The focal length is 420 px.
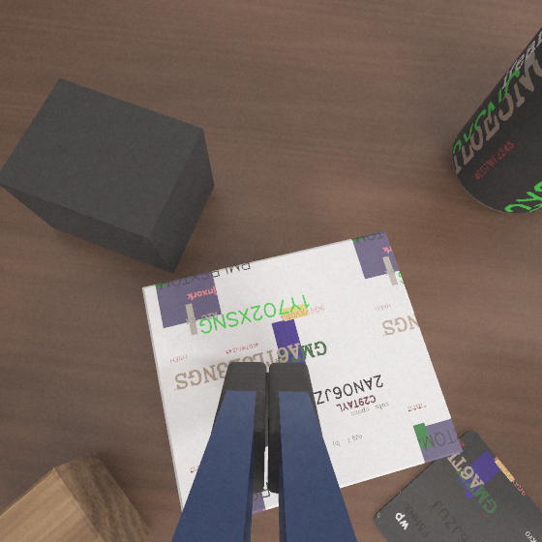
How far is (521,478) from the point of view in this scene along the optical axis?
0.539 feet

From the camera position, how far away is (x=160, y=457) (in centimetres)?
16.2

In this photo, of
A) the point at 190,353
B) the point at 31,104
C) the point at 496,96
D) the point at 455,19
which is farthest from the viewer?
the point at 455,19

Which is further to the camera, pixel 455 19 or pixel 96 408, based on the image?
pixel 455 19

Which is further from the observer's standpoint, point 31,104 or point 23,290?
point 31,104

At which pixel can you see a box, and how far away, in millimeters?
[317, 326], 133 millimeters

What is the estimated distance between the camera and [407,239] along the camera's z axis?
191 millimetres

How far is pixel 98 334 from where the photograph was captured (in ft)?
0.571

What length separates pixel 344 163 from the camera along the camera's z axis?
0.658ft

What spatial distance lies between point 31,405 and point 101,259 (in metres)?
0.064

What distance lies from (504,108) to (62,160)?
0.535ft

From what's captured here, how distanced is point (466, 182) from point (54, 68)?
0.686ft

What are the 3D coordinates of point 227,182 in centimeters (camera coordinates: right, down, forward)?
(-2.0, -4.2, 19.6)

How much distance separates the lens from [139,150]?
149 millimetres

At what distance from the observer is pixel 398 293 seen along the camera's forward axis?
137 millimetres

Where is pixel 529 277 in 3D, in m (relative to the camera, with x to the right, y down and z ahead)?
(0.117, 0.003, 0.188)

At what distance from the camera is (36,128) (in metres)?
0.150

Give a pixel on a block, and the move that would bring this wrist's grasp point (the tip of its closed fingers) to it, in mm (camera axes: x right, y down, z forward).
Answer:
(112, 174), offset (-55, -67, 26)

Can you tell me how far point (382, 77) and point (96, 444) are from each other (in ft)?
0.709
